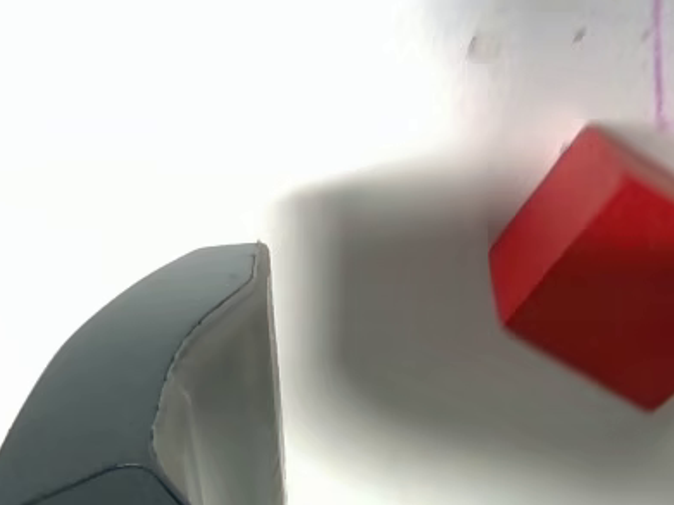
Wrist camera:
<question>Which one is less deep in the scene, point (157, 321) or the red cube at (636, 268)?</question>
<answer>Point (157, 321).</answer>
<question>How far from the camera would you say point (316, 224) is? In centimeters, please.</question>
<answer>18.7cm.</answer>
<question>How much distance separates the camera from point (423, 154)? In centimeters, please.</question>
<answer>17.6cm.</answer>
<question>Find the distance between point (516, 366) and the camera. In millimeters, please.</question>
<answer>197mm.</answer>
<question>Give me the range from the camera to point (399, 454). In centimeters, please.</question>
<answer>21.5cm.</answer>
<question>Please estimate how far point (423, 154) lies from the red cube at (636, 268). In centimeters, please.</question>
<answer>5.9cm.</answer>
